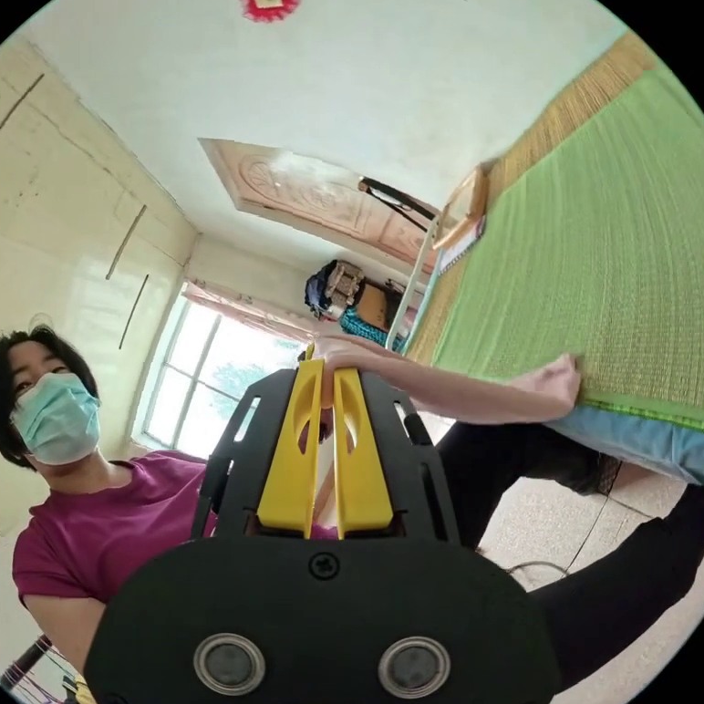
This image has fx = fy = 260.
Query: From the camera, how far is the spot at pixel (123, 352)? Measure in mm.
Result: 3070mm.
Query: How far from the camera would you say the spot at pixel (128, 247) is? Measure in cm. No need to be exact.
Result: 246cm.
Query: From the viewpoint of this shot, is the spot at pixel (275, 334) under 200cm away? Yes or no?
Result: No.
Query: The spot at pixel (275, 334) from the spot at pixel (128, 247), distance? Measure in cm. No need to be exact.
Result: 260cm.
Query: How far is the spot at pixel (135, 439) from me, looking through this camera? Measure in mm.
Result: 3681mm.
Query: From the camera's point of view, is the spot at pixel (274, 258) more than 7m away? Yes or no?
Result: No.
